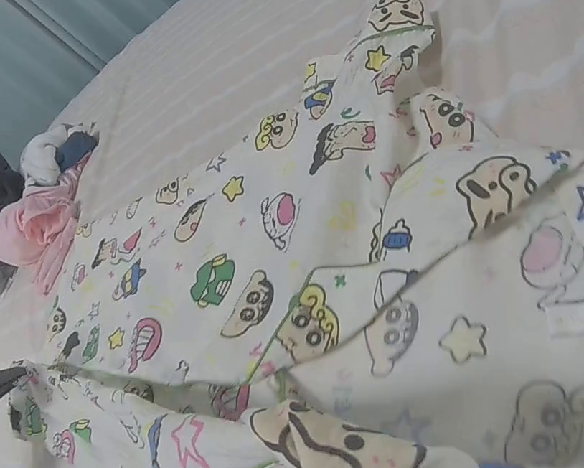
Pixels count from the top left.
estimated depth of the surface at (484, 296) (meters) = 0.167
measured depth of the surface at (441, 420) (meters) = 0.146
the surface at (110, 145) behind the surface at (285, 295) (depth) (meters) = 0.457
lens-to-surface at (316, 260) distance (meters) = 0.237
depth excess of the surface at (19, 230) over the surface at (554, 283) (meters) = 0.416
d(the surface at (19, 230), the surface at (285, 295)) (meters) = 0.579
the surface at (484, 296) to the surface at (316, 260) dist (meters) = 0.106
